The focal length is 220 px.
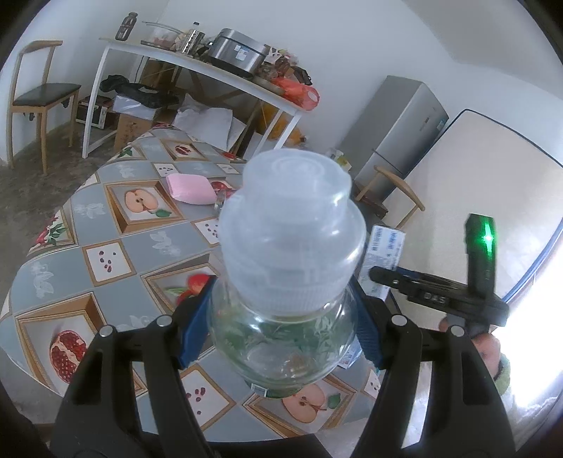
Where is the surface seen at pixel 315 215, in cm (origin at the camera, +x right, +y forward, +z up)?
(0.9, 6.2, 0.3)

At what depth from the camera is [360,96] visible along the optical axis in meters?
2.008

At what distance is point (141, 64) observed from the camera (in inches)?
43.59

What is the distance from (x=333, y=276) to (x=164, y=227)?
34.3cm

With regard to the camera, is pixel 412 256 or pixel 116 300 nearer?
pixel 116 300

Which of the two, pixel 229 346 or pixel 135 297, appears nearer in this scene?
pixel 229 346

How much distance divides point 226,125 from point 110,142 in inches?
34.66

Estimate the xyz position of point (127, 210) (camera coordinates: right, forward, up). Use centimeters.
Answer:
(-26.7, 30.2, 2.4)

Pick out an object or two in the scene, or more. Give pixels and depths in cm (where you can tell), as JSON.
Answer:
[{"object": "clear plastic bottle", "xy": [285, 282]}, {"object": "pink packet", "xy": [190, 187], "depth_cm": 40.2}, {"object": "white side table", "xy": [197, 67], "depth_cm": 72.5}]

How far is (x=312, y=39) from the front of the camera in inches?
62.11

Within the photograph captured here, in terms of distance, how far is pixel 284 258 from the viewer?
0.063 meters

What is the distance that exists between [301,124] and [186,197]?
6.921 feet

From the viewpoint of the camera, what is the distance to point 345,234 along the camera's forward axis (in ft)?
0.223

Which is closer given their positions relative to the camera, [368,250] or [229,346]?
[229,346]

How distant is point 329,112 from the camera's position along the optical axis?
2.123 meters

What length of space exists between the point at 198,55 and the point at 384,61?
2.011 metres

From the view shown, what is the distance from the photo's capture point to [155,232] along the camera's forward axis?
0.310 meters

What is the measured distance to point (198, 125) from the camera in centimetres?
127.0
